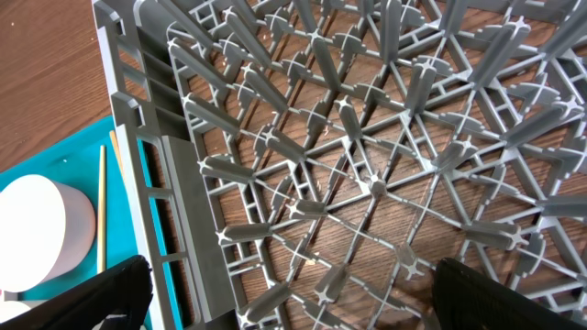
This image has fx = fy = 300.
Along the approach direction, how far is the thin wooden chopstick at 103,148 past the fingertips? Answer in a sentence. The remaining forward travel before the fingers are even with the thin wooden chopstick at 103,148 is 10.2 in.
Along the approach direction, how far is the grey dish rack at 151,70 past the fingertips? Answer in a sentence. The remaining forward travel before the fingers are even with the grey dish rack at 151,70 is 9.5 in.
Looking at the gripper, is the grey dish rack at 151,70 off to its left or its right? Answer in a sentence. To line up with the grey dish rack at 151,70, the gripper must shift left.
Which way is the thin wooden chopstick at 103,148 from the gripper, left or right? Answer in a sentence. With respect to the fingers, the thin wooden chopstick at 103,148 is located on the left.
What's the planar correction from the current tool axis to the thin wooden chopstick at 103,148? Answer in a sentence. In the gripper's own frame, pointing the fingers straight at the thin wooden chopstick at 103,148 calls for a shift of 9.0 in left and 2.3 in down.
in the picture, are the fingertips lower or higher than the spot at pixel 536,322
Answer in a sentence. The fingertips are higher in the picture.
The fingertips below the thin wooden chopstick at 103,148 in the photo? Yes.
